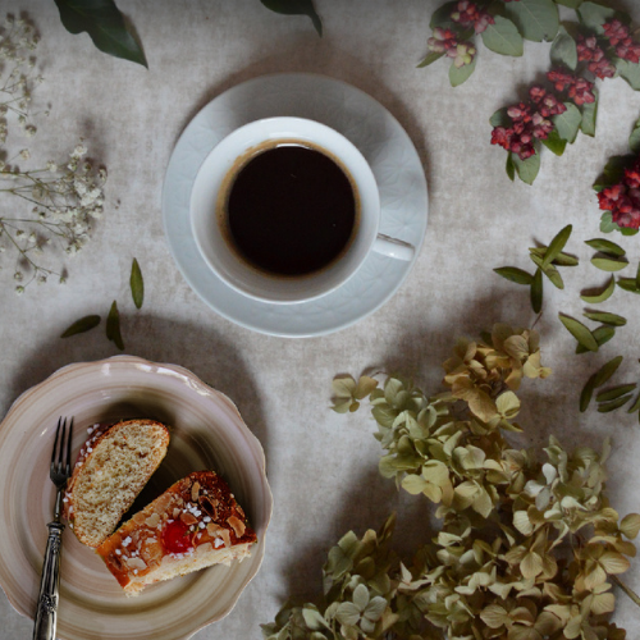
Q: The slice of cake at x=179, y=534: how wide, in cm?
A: 4.5cm.
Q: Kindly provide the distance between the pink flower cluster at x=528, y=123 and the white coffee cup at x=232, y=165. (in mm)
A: 174mm.
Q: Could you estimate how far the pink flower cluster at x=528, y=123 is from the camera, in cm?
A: 54.8cm.
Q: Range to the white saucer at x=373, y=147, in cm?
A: 53.5cm.
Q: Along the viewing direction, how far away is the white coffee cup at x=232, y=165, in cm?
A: 52.2cm.
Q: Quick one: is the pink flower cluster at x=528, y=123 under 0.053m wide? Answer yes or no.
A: Yes.
